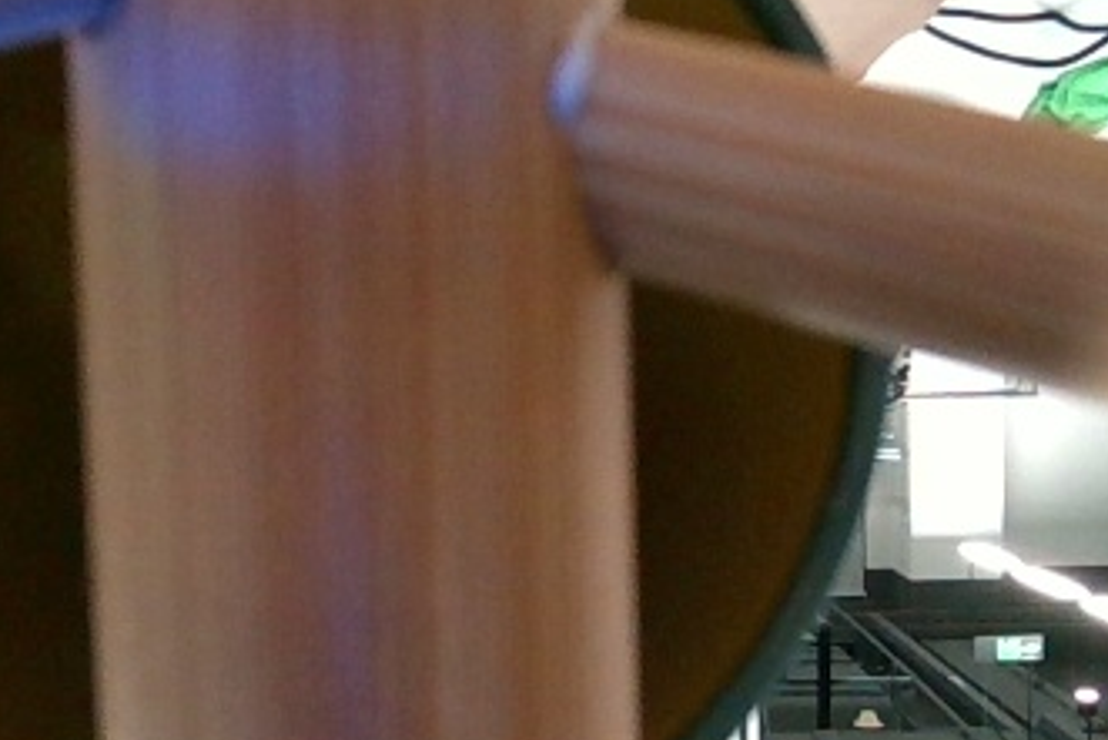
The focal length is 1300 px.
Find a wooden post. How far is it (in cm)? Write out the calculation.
Pixel: (363, 617)
Edge pixels: (87, 474), (626, 462)
Apparent span = sqrt((626 - 87)^2 + (474 - 462)^2) = 539 px
True span: about 3.0 cm
Depth = focal length * true span / apparent span = 1300 * 3.0 / 539 = 7.2 cm
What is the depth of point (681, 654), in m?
0.11
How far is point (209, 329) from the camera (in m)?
0.07
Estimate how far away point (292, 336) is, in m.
0.07
